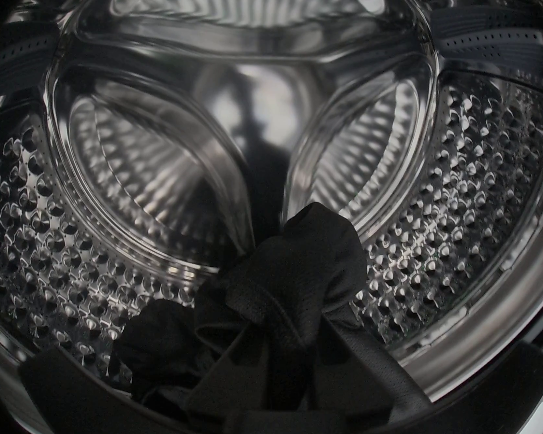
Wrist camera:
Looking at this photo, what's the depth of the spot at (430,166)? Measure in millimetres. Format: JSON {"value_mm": 180}
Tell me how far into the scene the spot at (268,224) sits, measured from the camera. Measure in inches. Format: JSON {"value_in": 6.9}
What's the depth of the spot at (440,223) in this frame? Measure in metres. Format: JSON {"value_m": 0.159}
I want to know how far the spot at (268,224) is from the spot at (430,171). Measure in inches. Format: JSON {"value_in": 9.7}
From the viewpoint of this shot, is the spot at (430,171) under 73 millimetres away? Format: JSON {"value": false}
